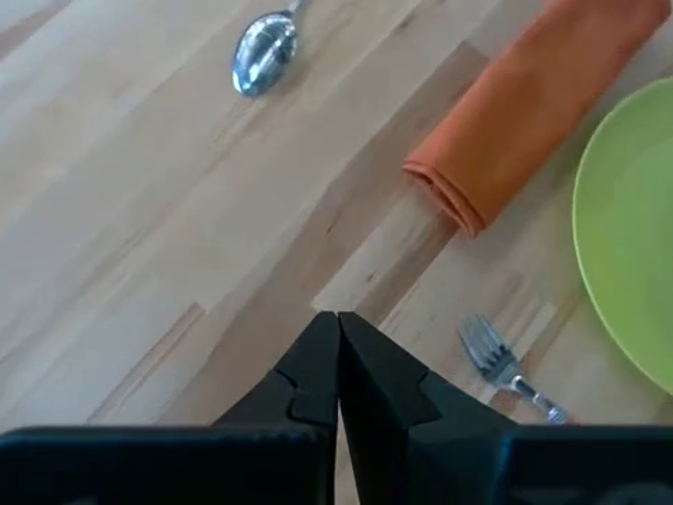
Input: What's the camera's distance to the surface at (275, 49) (mm)? Roughly is fine. Say it as you would aloud.
Output: three hundred eighteen millimetres
Input: Less than 200 millimetres from the camera: is that where the surface at (30, 129) is? Answer yes or no.
Output: no
Input: Depth of the surface at (42, 135) from the viewer (mm)? Roughly is fine. Say it as you would aloud.
Output: two hundred ninety-one millimetres
Input: I'd like the distance from the camera to the surface at (506, 291). I need it in mm. Roughly is fine. Say it as you would aloud.
Output: three hundred twenty-eight millimetres
Input: Depth estimate for the surface at (516, 254), please. I need it in mm. Roughly is fine. Say it as you would aloud.
Output: three hundred thirty-four millimetres
